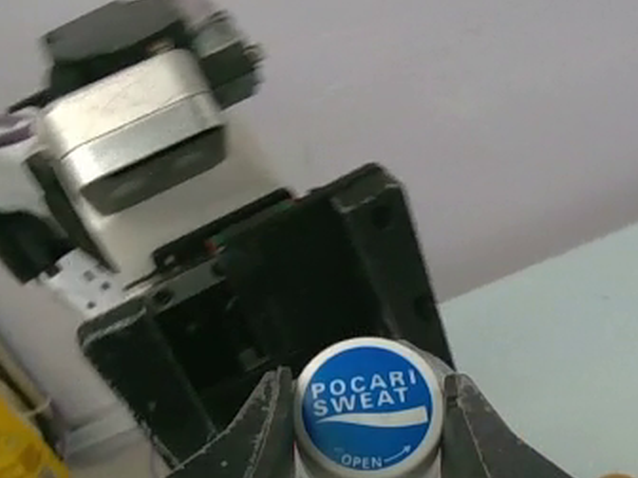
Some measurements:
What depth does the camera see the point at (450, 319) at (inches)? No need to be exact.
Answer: 34
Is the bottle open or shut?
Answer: The bottle is shut, with its lid on.
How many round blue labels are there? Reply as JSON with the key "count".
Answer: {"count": 1}
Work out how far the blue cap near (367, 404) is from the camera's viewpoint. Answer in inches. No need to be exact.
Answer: 5
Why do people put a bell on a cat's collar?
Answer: To warn birds it's coming
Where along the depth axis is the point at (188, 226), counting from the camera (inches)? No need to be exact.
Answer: 9
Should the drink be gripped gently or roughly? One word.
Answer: Gently
